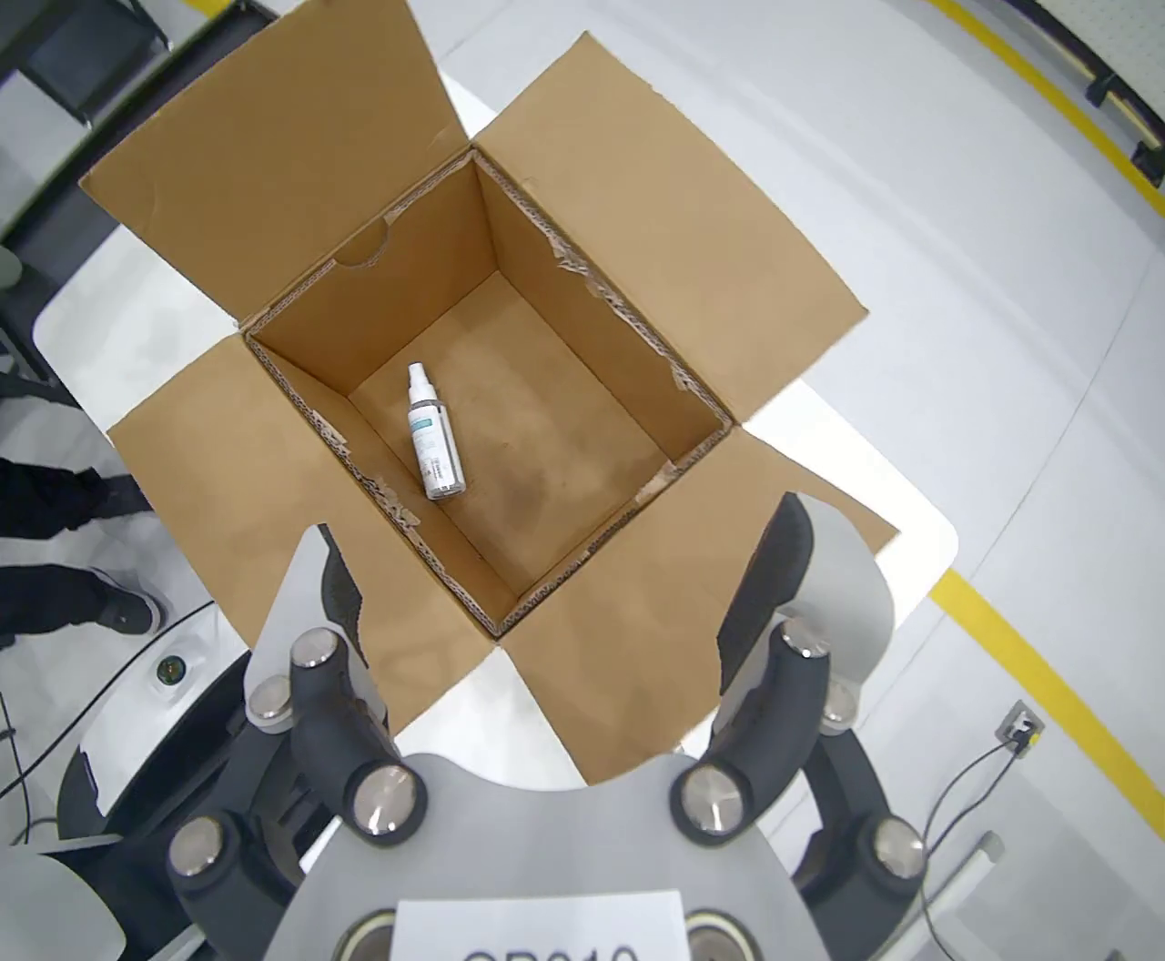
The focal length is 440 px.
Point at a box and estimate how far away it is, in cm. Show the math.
Pixel: (584, 227)
Edges: (223, 610), (710, 143)
Apparent size = sqrt((710 - 223)**2 + (610 - 143)**2) = 675 px
True size ~ 47.7 cm
Depth = focal length * true size / apparent size = 440 * 47.7 / 675 = 31.1 cm
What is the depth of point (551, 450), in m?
0.470
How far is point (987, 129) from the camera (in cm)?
120.1
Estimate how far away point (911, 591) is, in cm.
47.1
